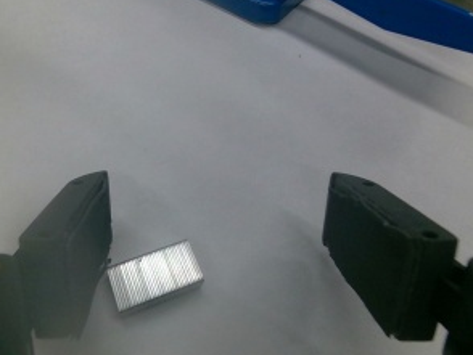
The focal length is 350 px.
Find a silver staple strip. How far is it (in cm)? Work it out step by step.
Pixel: (160, 273)
Endpoints: (113, 291), (197, 262)
Size in the image = sqrt((197 - 113)^2 + (291 - 262)^2) = 89 px
Physical size ≈ 2.4 cm
Depth = focal length * physical size / size in the image = 350 * 2.4 / 89 = 9.4 cm
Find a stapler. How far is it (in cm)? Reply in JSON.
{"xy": [462, 15], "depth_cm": 12.4}
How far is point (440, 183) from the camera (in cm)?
12.5
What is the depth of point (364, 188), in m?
0.08
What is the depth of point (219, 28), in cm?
16.2
